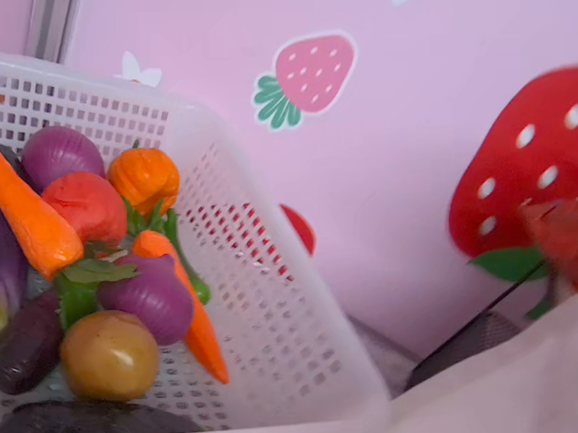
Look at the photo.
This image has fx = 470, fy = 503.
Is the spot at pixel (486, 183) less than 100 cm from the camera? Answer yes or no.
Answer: Yes
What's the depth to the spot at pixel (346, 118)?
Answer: About 50.4 cm
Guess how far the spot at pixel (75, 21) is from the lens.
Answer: About 47.1 cm
